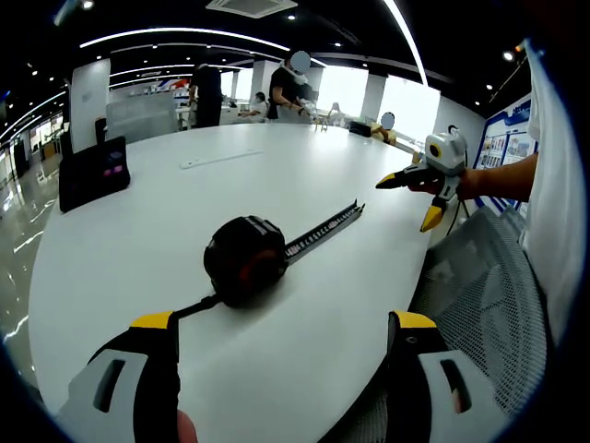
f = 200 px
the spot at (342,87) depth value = 4.661 metres.
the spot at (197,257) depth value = 0.251 metres.
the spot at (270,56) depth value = 4.292 metres.
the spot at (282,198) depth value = 0.410 metres.
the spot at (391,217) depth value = 0.428 metres.
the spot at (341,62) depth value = 4.140 metres.
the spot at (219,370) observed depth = 0.138 metres.
